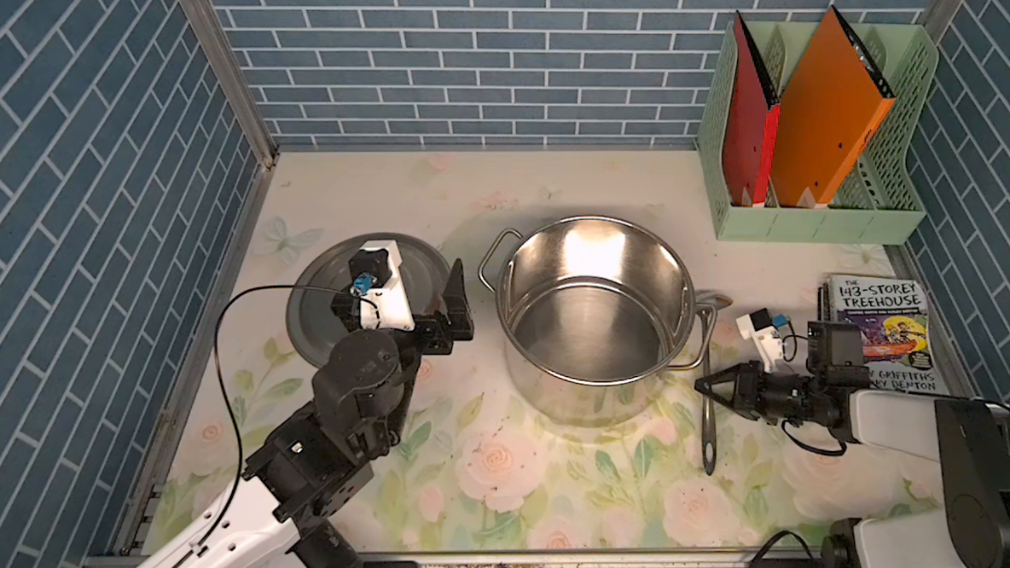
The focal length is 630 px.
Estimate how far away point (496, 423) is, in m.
0.89
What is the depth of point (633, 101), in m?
1.18
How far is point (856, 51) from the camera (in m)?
0.94
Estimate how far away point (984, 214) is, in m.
0.94
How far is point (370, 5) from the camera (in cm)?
102.2
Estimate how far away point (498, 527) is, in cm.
80.0
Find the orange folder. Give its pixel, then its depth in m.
(821, 110), 1.039 m
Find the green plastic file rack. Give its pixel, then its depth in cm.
(878, 199), 115.2 cm
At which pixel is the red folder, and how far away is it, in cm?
(755, 95), 88.8 cm
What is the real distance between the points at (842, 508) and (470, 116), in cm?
86.8
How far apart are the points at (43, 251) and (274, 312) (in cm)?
33.9
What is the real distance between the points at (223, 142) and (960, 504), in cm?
114.9
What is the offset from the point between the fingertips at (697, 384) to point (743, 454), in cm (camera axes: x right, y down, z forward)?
5.6, 8.8, -3.0
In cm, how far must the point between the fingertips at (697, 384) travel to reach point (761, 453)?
12.3
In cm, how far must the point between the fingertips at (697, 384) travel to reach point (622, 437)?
13.0
